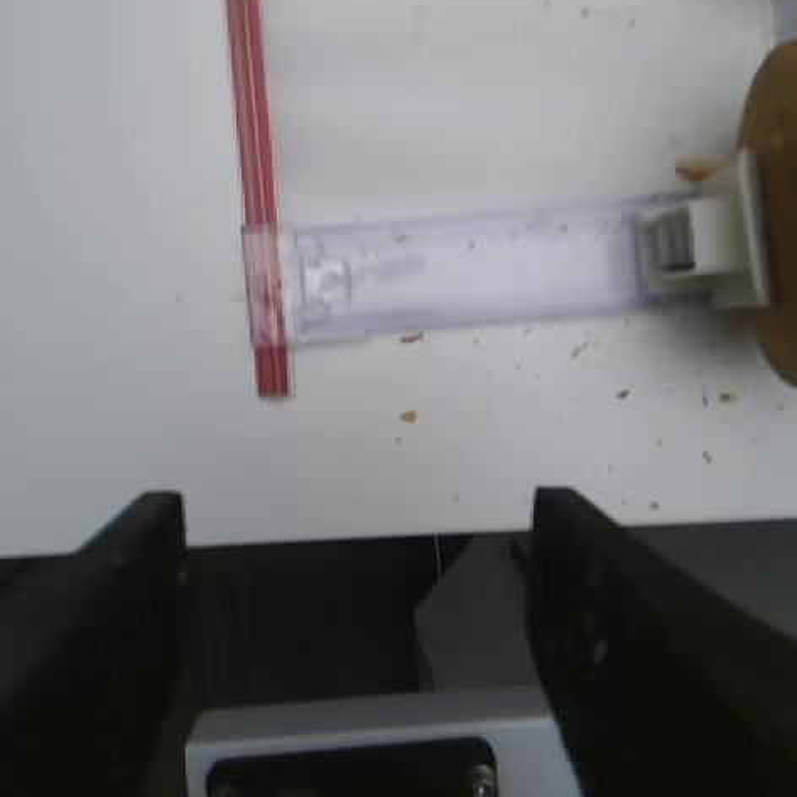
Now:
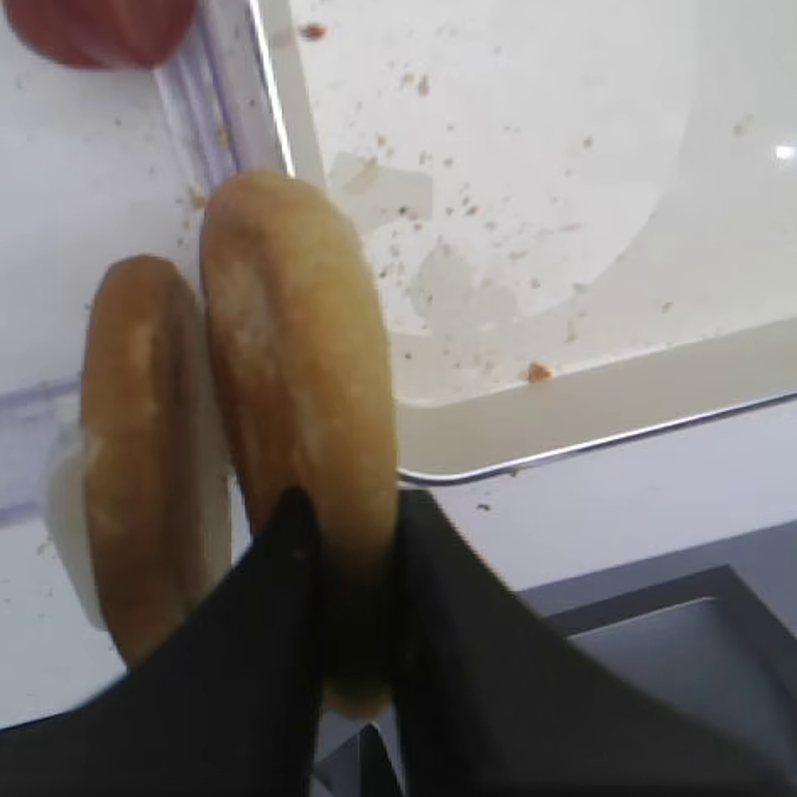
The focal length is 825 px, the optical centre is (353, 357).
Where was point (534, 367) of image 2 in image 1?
out of view
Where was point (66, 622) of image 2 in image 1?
[575, 435]
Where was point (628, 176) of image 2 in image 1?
out of view
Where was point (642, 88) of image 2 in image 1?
out of view
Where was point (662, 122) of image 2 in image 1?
out of view
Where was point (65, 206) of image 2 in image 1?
[679, 52]
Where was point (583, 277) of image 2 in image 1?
out of view
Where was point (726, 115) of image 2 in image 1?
out of view
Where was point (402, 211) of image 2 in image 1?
out of view
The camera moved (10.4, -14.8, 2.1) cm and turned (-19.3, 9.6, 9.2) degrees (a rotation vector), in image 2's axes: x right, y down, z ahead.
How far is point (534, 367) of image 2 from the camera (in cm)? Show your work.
In image 1: out of view, so can't triangulate
Depth ≈ 22.7 cm
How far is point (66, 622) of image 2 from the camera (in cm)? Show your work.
In image 1: (575, 435)
Lens distortion: small
Without the rotation = (575, 435) rotated by (19.3, -9.6, -9.2) degrees = (423, 129)
Disparity in y = 129 - 622 = -493 px
Pixels from centre = 129 - 357 = -228 px
Depth = (focal length * move down - pixels from centre * move ahead) / disparity = (825 * (-14.8) - (-228) * 2.1) / (-493) = (-12210 - (-478.8)) / (-493) = -11731.2 / (-493) = 23.8 cm
